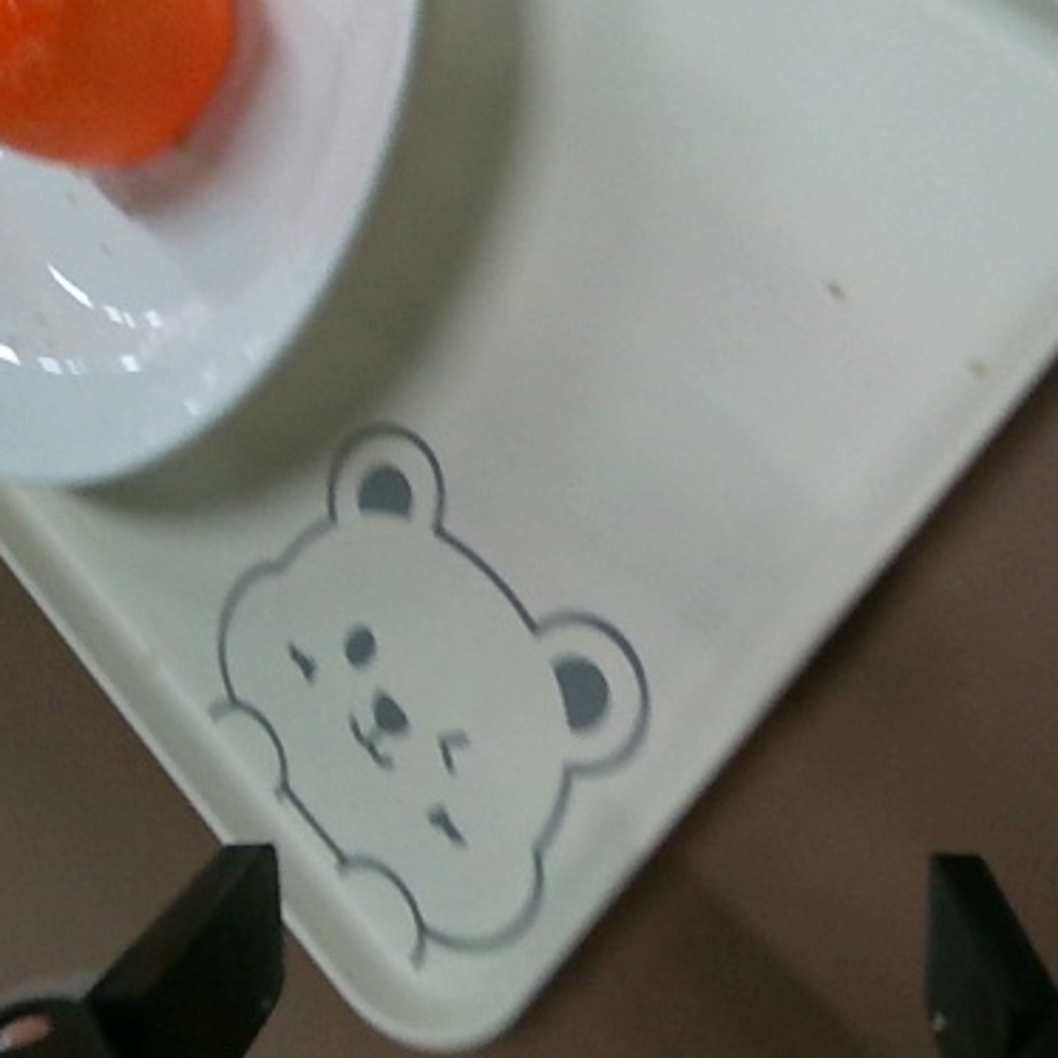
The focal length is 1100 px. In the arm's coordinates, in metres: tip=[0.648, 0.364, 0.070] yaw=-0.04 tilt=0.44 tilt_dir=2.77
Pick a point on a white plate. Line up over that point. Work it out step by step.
White plate: pixel (58, 319)
Spot straight below the gripper: (766, 771)
Offset right in the picture ≈ -0.198 m
Offset up in the picture ≈ 0.109 m
Picture right, in the arm's axes = (cos(yaw), sin(yaw)) = (cos(-0.04), sin(-0.04)) = (0.999, -0.040)
Picture up, in the arm's axes = (-sin(yaw), cos(yaw)) = (0.040, 0.999)
Move = offset right × picture right + offset up × picture up = -0.198 × (0.999, -0.040) + 0.109 × (0.040, 0.999) = (-0.193, 0.117) m
Goal = tip + move = (0.648, 0.364) + (-0.193, 0.117) = (0.455, 0.481) m
Length of the move = √((-0.193)² + 0.117²) = 0.226 m
Lined up already (within 0.02 m)? 0.226 ≥ 0.02, so no
